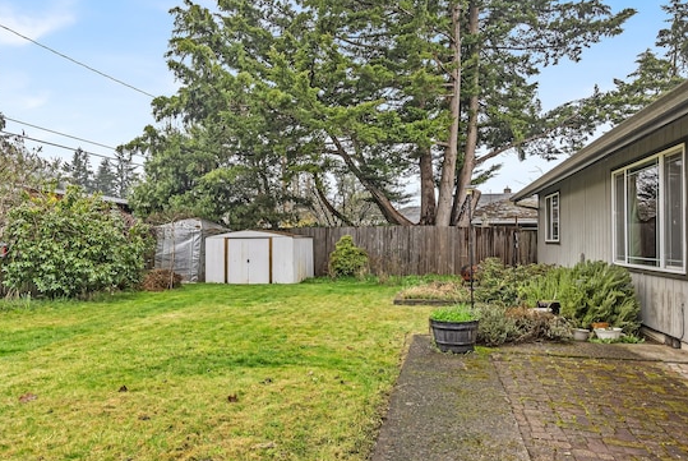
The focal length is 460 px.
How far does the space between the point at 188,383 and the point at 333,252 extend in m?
10.4

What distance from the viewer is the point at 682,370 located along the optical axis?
4191mm

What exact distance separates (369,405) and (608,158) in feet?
17.8

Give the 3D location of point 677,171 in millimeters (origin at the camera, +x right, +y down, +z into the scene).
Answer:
(3467, -610, 4978)

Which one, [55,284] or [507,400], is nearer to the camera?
[507,400]

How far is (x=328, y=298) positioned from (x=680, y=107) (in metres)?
6.90

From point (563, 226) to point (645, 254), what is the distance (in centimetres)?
387

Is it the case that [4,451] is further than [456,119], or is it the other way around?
[456,119]

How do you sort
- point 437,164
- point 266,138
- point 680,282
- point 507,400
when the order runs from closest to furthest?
point 507,400 < point 680,282 < point 266,138 < point 437,164

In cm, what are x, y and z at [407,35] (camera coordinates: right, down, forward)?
(185, -574, 1362)

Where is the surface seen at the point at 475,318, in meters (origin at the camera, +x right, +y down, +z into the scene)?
(1.40, 0.94, 4.94)

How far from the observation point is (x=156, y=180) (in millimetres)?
15415

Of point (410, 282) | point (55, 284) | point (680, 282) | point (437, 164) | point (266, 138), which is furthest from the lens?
point (437, 164)

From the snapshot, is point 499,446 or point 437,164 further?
point 437,164

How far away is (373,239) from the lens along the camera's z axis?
14.4 meters

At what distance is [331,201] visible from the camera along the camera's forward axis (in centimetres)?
2414

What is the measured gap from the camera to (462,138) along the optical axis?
1652 cm

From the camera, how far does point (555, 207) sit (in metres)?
10.6

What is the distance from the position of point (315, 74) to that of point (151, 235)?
6.95 m

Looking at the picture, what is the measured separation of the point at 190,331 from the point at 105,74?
43.3 ft

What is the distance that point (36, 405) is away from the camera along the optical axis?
3.26 metres

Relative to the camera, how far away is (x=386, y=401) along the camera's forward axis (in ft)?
11.1

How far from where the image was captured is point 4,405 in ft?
10.7
